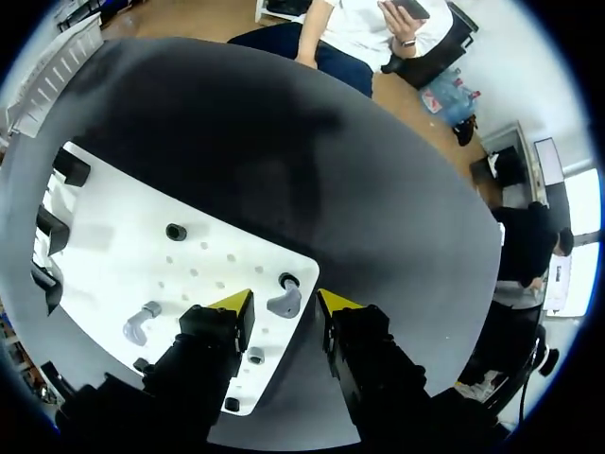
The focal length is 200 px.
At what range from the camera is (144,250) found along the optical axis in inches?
4.48

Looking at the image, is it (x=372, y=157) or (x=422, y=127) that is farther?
(x=422, y=127)

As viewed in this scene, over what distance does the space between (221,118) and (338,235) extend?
5.34 inches

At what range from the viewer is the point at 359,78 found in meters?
0.513

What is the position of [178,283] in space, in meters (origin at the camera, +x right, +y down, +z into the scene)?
(-0.078, 0.043, 0.117)

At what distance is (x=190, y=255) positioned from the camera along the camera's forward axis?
0.121 metres

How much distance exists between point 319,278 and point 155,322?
130 millimetres

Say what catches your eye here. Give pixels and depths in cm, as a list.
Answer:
- grey earbud [284,302]: 9.8 cm

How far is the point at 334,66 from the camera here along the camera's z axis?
519 millimetres

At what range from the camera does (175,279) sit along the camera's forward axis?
0.117 meters

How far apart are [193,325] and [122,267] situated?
0.092 meters

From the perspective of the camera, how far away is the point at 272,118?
15.3 cm

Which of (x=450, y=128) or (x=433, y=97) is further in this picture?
(x=450, y=128)

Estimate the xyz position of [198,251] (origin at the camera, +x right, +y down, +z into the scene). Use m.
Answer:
(-0.062, 0.021, 0.123)

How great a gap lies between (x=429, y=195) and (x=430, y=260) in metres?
0.070

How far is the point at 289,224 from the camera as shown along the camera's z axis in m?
0.145

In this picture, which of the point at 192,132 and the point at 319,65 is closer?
the point at 192,132

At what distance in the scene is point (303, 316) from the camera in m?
0.138
